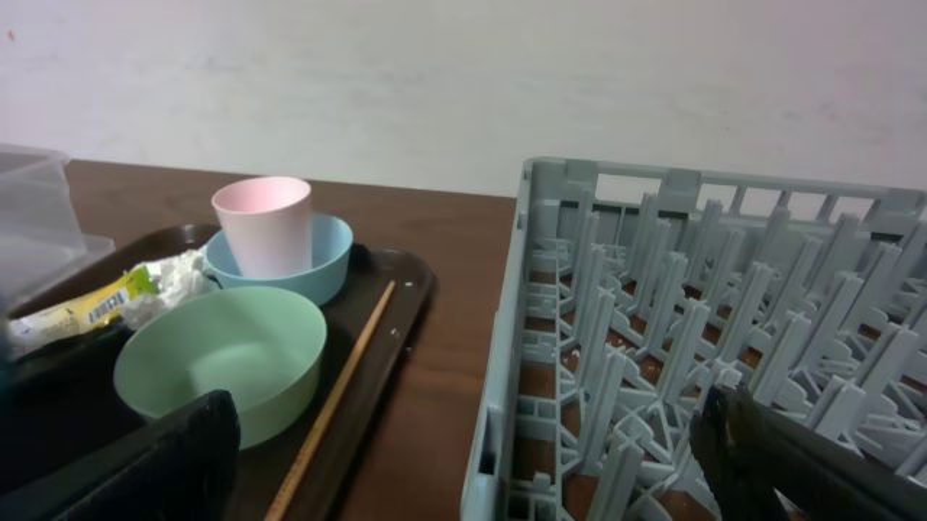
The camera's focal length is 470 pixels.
In the tool frame, the chopstick is offset from the fingertips by nine centimetres to the left, fourteen centimetres down and twelve centimetres forward.
Measured against the claw, the black tray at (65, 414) lies left.
Counting only the direction the gripper points, the black tray is ahead of the jaw tips by fifteen centimetres.
The remaining forward travel before the fingers are even with the mint-green bowl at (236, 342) is twenty-one centimetres.
With the gripper as reference, the mint-green bowl sits to the left.
